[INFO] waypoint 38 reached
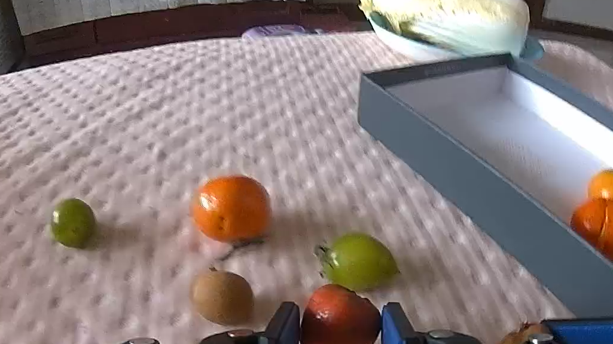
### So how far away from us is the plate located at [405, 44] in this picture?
about 0.417 m

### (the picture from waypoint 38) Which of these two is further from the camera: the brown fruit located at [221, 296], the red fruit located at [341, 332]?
the brown fruit

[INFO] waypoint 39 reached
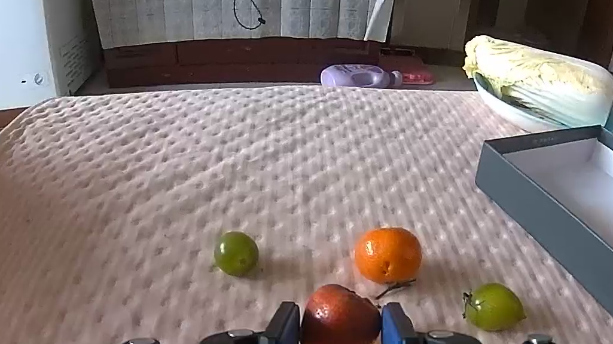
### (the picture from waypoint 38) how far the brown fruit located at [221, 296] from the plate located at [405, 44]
about 0.326 m

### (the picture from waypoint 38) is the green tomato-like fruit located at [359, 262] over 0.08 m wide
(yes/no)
no

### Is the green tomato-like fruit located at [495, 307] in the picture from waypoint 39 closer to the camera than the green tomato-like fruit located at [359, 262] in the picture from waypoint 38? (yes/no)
no

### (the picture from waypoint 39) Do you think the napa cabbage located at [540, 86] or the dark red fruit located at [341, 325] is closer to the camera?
the dark red fruit

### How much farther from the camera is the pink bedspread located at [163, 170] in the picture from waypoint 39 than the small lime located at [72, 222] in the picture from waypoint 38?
0.153 m

